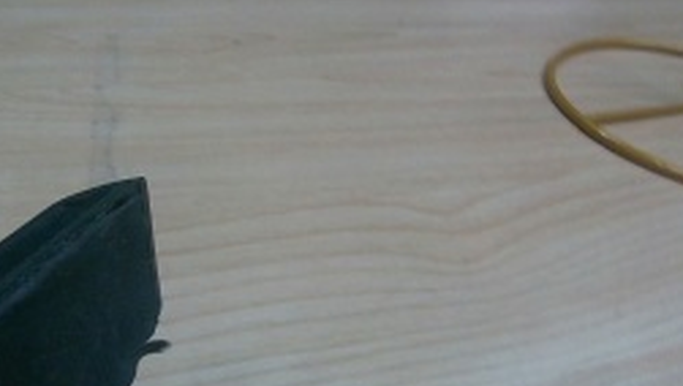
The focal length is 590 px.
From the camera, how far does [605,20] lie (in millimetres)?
401

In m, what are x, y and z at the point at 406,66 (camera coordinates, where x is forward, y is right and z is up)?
(0.315, 0.035, 0.068)

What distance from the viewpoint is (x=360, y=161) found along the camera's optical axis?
0.788 feet

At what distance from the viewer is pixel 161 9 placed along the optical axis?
0.35m

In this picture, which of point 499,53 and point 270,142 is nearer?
point 270,142

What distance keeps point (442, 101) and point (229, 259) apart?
14.3 centimetres

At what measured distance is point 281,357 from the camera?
0.535ft

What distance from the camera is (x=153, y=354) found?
0.16m

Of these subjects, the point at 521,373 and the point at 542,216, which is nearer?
the point at 521,373

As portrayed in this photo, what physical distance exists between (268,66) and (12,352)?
0.25 meters

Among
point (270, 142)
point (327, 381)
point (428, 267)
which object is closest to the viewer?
point (327, 381)

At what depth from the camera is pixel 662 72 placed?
1.107ft

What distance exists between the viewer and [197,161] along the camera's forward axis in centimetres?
23.3

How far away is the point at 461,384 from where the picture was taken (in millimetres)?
159

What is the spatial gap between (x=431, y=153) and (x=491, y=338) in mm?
97

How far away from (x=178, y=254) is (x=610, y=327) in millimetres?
138

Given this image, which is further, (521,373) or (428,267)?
(428,267)

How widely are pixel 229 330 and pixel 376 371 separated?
4.3 centimetres

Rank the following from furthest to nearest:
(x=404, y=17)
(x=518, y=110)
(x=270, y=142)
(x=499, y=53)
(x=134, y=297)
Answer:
(x=404, y=17) > (x=499, y=53) > (x=518, y=110) > (x=270, y=142) > (x=134, y=297)

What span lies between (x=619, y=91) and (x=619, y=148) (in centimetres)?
6.7

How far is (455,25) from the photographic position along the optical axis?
1.206ft

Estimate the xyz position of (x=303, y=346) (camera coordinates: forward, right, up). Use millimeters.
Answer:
(167, -10, -43)

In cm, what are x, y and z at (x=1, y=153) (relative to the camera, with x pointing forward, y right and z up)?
(22.8, -12.6, 1.5)
